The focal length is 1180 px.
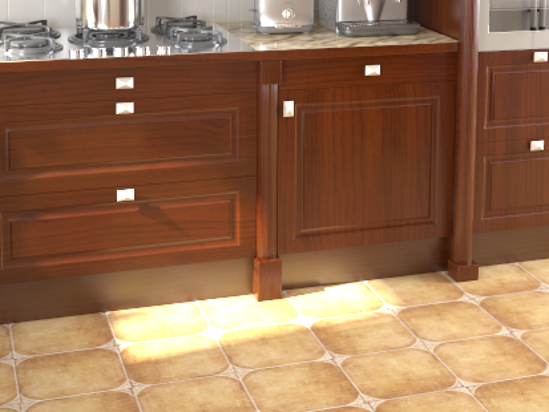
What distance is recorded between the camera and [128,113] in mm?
3632

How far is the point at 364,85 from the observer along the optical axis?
3.82 m

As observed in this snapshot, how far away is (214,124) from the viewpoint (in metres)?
3.72

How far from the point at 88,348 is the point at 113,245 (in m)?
0.34

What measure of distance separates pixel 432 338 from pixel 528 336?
0.95ft

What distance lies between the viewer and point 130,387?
3327mm

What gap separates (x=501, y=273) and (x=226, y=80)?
1.19 metres

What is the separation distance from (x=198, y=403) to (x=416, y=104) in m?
1.25

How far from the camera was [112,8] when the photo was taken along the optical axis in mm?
3711

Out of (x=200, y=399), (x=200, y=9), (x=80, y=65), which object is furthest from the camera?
(x=200, y=9)

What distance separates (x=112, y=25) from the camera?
373cm

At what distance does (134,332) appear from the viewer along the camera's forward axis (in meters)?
3.67

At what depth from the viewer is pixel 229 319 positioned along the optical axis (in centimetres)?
375

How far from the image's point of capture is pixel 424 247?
407 centimetres

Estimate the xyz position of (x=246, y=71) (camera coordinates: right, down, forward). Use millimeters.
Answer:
(-89, -419, 3692)

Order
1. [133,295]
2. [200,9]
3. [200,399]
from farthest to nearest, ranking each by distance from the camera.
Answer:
[200,9], [133,295], [200,399]

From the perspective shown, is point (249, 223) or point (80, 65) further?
point (249, 223)

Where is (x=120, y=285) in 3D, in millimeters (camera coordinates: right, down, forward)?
(-472, 235, 3810)

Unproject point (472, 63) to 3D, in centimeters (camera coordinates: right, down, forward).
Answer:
(65, -46, 381)

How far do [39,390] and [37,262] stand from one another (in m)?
0.50

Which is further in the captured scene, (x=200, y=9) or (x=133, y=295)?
(x=200, y=9)

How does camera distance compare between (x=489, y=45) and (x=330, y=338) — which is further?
(x=489, y=45)

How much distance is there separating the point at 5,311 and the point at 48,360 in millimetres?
318
